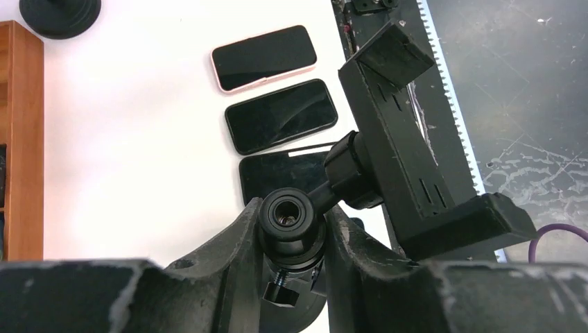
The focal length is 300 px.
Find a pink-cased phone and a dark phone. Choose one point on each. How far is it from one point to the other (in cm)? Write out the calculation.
Pink-cased phone: at (262, 81), depth ≈ 43.3 cm
Dark phone: at (292, 112), depth ≈ 42.2 cm
Offset in the image plane ≈ 6.5 cm
Depth offset = 43.3 - 42.2 = 1.1 cm
Total distance = √(offset in the image plane² + depth offset²) = √(6.5² + 1.1²) = 6.6 cm
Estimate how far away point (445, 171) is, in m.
0.415
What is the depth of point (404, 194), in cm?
8.1
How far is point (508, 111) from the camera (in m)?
0.434
